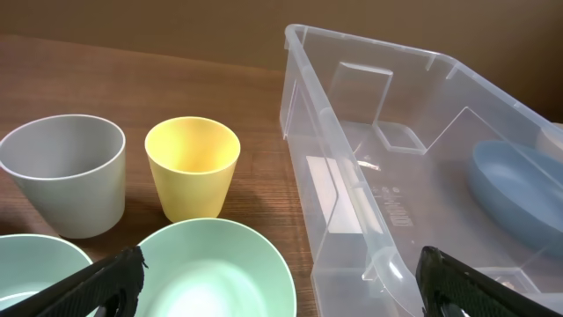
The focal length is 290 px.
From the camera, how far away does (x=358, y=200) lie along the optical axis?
0.158m

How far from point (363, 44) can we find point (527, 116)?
22.1 cm

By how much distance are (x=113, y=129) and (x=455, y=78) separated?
0.452m

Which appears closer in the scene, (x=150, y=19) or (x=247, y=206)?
(x=247, y=206)

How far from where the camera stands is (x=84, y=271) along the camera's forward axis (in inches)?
2.86

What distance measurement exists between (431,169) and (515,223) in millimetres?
127

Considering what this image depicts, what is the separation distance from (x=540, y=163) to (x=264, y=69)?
47.1 cm

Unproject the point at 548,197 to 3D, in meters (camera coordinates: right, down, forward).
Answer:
(0.285, 0.041, 0.302)

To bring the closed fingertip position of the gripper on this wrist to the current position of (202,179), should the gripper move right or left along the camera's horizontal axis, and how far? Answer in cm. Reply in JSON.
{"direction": "left", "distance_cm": 6.0}

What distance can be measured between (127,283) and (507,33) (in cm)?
82.0

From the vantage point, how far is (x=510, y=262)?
12.70 inches

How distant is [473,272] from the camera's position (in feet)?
0.238

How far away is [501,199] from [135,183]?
429mm

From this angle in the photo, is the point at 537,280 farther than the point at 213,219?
Yes

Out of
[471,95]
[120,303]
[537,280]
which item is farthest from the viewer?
[471,95]

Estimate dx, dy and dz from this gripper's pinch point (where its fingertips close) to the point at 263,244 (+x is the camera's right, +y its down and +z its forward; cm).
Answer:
(-1.4, 3.4, 13.3)

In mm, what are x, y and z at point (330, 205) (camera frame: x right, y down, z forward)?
(38, 36, 224)

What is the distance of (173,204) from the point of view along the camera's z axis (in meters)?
0.244

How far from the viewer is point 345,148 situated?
18.8cm

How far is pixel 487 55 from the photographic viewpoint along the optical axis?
25.46 inches

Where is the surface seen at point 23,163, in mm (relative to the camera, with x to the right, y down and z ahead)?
(-193, 3, 210)

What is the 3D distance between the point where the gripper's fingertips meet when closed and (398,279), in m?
0.061

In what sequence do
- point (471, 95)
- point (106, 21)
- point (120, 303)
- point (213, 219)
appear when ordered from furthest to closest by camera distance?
point (106, 21)
point (471, 95)
point (213, 219)
point (120, 303)

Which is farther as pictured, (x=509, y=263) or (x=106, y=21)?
(x=106, y=21)

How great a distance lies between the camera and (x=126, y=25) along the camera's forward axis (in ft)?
1.667

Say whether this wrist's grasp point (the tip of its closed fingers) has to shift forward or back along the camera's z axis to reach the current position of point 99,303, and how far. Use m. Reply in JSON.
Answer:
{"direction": "back", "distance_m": 0.022}

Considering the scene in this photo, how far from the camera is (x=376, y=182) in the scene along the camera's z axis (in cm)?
38.2
